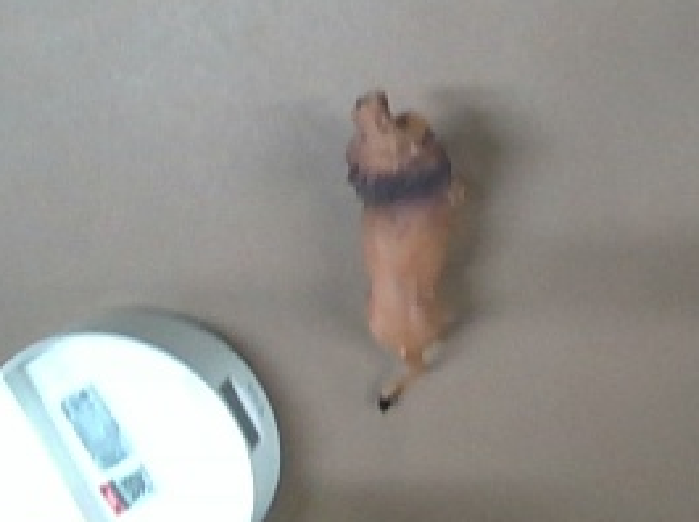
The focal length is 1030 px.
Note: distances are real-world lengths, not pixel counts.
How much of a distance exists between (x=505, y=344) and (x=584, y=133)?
8.8 centimetres

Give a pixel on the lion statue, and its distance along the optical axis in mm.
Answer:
(404, 233), 331 mm

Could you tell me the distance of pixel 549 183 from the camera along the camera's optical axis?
38.0 cm

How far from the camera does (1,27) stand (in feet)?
1.349

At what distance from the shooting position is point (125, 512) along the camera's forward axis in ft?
1.359

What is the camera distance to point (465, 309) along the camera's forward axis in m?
0.398

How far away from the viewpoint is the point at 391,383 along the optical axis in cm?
40.7

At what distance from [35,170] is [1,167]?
0.015 metres

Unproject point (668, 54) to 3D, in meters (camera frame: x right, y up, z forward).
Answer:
(0.116, 0.075, 0.360)

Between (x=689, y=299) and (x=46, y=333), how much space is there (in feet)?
0.853

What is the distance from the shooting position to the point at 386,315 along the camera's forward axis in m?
0.348

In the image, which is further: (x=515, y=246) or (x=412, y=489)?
(x=412, y=489)

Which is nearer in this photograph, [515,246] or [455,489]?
[515,246]

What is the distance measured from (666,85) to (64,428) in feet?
0.861

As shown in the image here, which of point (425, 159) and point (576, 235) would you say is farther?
point (576, 235)

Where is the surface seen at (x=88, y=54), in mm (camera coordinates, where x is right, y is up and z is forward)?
(-101, 81, 406)

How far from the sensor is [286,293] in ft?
1.350

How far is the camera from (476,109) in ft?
1.244
